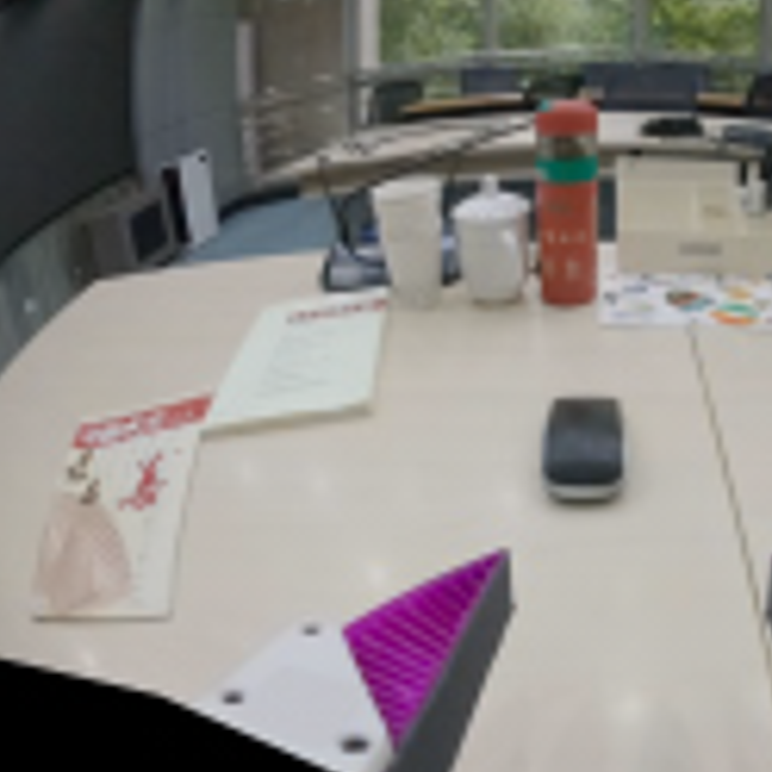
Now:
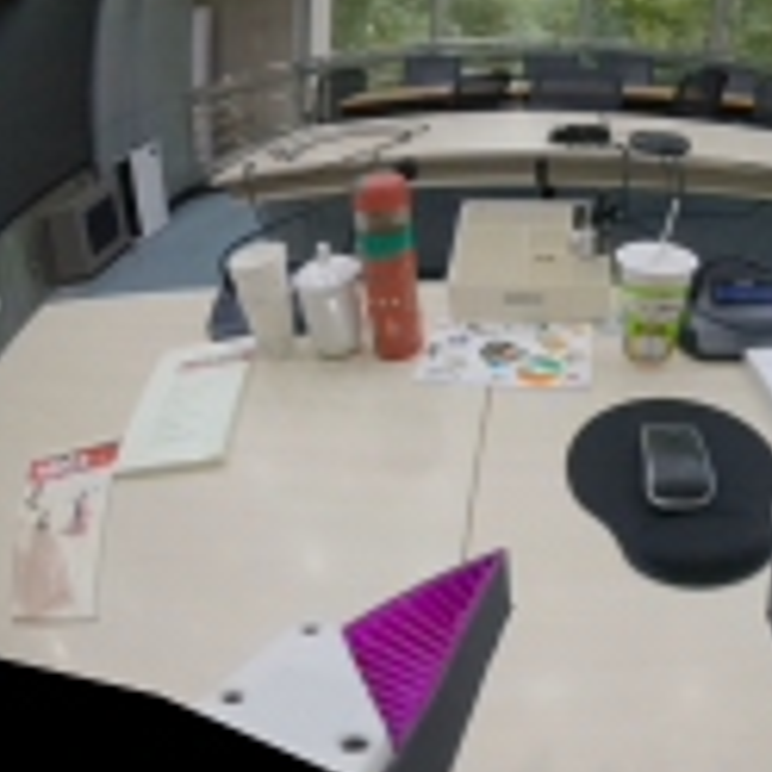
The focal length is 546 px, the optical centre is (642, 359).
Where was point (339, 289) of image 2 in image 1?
[513, 222]
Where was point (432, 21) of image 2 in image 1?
[481, 36]
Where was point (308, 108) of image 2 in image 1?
[361, 120]
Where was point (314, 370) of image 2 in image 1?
[470, 317]
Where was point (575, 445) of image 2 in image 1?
out of view
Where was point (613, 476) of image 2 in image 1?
out of view
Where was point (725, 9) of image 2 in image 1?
out of view
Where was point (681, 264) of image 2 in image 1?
out of view
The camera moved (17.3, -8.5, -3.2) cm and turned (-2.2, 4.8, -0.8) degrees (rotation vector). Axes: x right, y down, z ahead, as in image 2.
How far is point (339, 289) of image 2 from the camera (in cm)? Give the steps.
In image 1: (513, 222)
Lens distortion: too large to triangulate
Depth by eye ≈ 56.2 cm
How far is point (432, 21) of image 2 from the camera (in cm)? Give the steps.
In image 1: (481, 36)
Lens distortion: too large to triangulate
Depth by eye ≈ 414.5 cm
